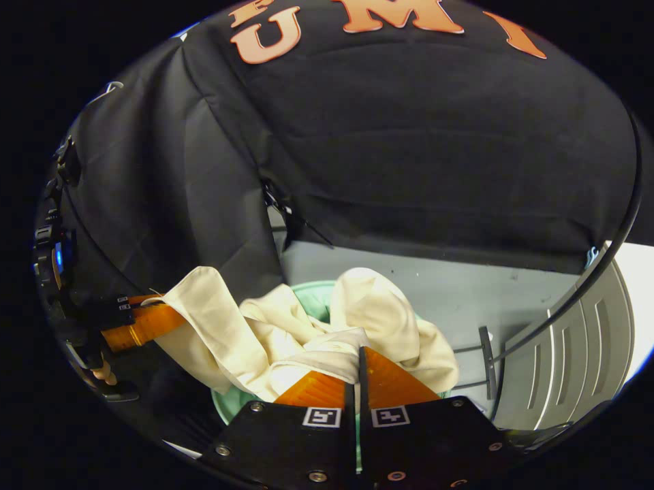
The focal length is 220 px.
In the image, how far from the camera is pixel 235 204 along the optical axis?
0.92m

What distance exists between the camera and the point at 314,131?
2.458 feet

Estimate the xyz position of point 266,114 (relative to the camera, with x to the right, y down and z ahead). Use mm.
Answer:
(-276, -630, 751)

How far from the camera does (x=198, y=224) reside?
827 millimetres

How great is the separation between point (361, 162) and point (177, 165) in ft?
2.59

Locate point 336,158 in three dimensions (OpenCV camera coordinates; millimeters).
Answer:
(33, -397, 822)

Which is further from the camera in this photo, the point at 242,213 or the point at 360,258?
the point at 360,258

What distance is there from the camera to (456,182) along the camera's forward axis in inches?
27.29

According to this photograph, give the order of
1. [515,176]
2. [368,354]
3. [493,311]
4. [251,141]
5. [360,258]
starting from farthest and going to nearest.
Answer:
[360,258]
[251,141]
[493,311]
[515,176]
[368,354]

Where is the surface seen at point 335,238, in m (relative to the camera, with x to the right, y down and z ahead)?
(0.046, -0.040, 1.180)

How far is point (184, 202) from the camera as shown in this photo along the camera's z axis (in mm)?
771

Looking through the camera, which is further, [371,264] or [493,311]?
[371,264]

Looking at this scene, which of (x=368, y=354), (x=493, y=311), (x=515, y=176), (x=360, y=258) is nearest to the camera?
(x=368, y=354)

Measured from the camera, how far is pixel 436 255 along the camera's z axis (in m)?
0.97

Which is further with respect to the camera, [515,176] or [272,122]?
[272,122]

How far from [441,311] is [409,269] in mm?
287

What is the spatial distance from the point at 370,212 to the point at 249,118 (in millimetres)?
767

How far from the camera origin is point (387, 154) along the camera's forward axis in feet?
2.37

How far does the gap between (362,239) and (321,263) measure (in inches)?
10.22

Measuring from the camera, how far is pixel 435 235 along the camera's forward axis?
0.93m

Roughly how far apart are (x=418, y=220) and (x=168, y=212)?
1.09 metres

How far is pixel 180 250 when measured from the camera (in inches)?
30.44

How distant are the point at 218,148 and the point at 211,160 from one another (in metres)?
0.07
